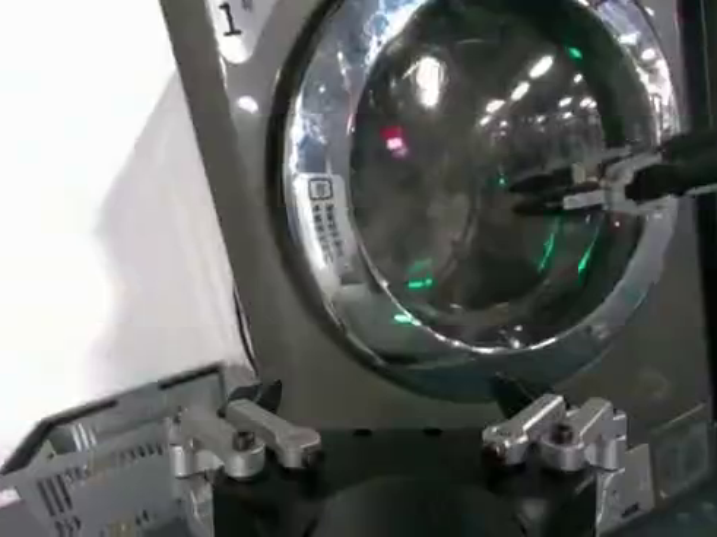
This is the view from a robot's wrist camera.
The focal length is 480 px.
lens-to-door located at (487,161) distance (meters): 0.645
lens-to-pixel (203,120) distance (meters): 0.562
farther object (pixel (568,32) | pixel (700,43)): pixel (700,43)
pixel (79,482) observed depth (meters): 1.008
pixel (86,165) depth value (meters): 1.431
